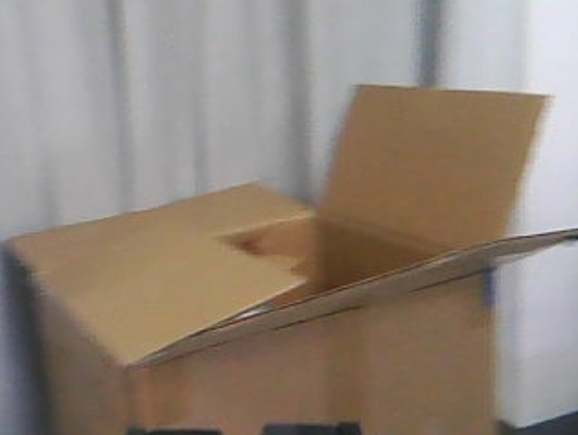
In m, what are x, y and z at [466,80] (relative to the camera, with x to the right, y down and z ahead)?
(0.325, -0.251, 1.709)

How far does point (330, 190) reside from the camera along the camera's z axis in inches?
59.47

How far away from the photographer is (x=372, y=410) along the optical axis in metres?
1.083

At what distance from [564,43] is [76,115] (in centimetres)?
89.5

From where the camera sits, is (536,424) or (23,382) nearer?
(23,382)

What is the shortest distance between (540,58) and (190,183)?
678 millimetres

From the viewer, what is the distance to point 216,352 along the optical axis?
96.1 cm

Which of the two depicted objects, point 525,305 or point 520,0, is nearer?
point 520,0

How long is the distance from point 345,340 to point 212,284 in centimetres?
16.5

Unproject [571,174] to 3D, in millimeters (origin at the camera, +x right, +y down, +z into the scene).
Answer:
(540, -82, 1788)

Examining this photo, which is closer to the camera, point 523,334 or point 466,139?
point 466,139

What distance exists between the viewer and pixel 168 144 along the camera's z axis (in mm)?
1582

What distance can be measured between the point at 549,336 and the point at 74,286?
1055mm

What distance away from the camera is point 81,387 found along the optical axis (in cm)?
116.7

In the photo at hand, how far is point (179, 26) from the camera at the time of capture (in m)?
1.543

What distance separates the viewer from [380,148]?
142.4 centimetres

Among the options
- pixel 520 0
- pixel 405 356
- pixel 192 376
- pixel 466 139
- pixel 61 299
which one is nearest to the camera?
pixel 192 376

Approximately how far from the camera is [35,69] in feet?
4.777

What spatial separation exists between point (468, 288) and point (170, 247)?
393 mm

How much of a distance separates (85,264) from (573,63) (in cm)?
99.9

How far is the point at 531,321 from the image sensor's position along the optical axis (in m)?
1.832

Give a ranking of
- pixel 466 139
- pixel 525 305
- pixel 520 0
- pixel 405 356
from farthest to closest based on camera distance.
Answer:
pixel 525 305, pixel 520 0, pixel 466 139, pixel 405 356

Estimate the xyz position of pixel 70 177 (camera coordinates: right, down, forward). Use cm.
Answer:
(-36.8, -6.7, 152.2)
